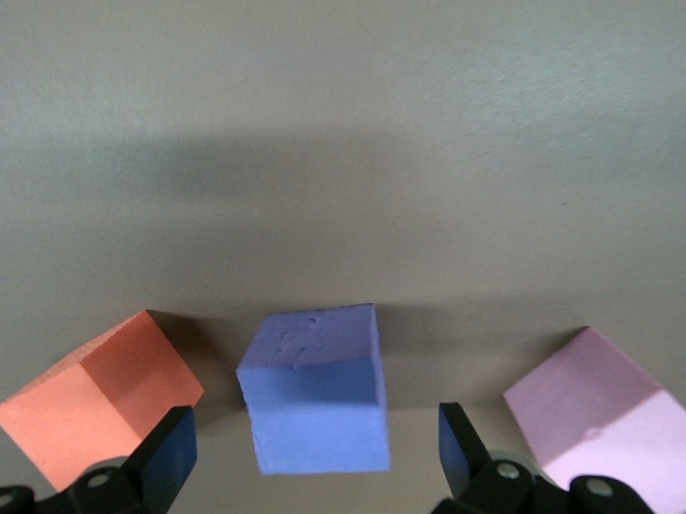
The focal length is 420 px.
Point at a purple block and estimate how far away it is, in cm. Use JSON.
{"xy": [314, 391], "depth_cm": 17.7}
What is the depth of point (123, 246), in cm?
23.0
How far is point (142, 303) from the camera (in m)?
0.240
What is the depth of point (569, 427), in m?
0.186
